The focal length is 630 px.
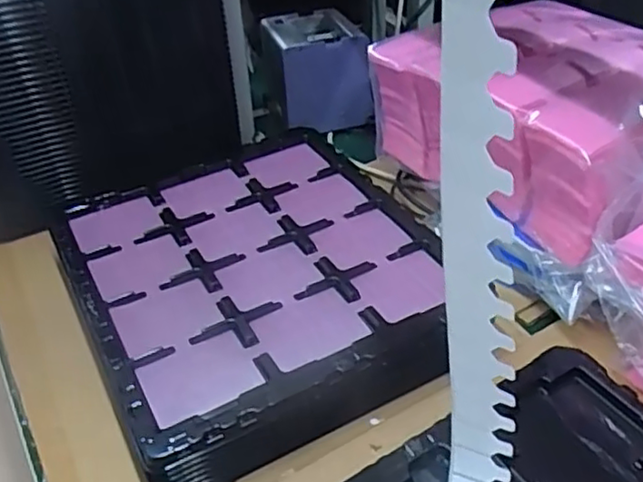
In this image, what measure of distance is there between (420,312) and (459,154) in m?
0.380

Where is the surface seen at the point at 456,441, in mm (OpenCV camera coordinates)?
(67, 99, 311)

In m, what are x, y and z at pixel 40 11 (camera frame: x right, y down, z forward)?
(-0.323, -0.264, 0.730)

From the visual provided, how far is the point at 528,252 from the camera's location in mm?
622

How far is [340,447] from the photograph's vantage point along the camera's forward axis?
1.710 ft

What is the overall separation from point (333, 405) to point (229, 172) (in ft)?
1.088

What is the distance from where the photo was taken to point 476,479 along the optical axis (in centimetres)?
31.8

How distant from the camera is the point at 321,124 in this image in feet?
3.058

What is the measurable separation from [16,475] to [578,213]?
4.056 feet

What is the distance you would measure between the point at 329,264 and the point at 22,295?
1.256 ft

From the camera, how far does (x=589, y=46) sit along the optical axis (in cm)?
62.8

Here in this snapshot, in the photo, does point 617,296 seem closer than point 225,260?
Yes

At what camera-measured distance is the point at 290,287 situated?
23.68 inches

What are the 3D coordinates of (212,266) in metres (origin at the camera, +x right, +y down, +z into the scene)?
(-0.109, 0.026, 0.633)

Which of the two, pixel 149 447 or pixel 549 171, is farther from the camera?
pixel 549 171

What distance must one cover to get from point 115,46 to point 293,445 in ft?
1.772

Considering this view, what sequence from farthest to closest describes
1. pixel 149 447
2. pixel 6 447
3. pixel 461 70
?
pixel 6 447 → pixel 149 447 → pixel 461 70

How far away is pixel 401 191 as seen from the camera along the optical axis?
82.3cm

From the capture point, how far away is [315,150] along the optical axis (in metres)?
0.800

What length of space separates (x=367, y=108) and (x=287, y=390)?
522 mm

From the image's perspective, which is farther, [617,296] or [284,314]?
[284,314]

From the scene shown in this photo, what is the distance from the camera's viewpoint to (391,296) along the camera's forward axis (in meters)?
0.586

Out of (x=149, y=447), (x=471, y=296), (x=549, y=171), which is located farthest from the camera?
(x=549, y=171)
